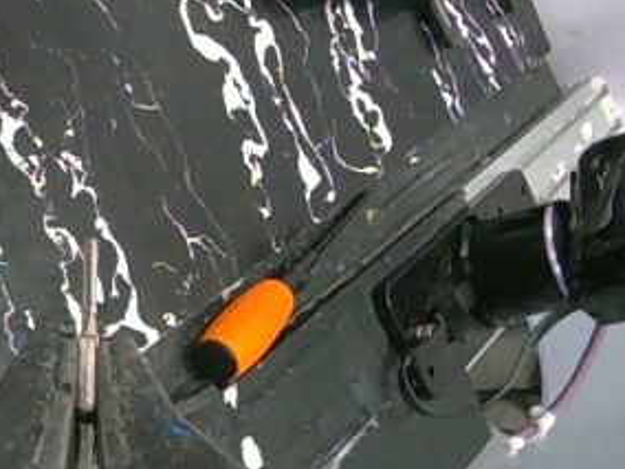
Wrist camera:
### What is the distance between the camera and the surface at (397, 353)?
~54.3 centimeters

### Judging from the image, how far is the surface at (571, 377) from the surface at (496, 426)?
~7.8 centimeters

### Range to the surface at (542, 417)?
~63.6 centimeters

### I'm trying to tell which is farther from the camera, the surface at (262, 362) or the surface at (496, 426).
the surface at (496, 426)

